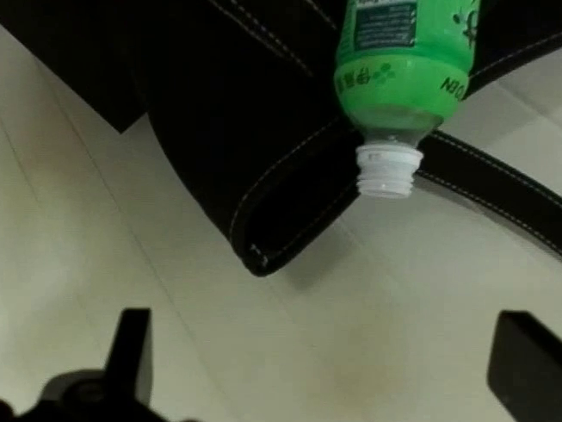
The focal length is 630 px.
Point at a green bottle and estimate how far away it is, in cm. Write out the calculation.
Position in the image: (412, 12)
Edge pixels: (335, 62), (470, 79)
Apparent span = sqrt((470 - 335)^2 + (79 - 62)^2) = 136 px
Real span: about 6.4 cm
Depth = focal length * real span / apparent span = 630 * 6.4 / 136 = 29.6 cm
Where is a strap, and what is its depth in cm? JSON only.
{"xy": [550, 218], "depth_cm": 43.6}
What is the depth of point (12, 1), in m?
0.521
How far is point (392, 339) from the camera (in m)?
0.476
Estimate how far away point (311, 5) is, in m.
0.327
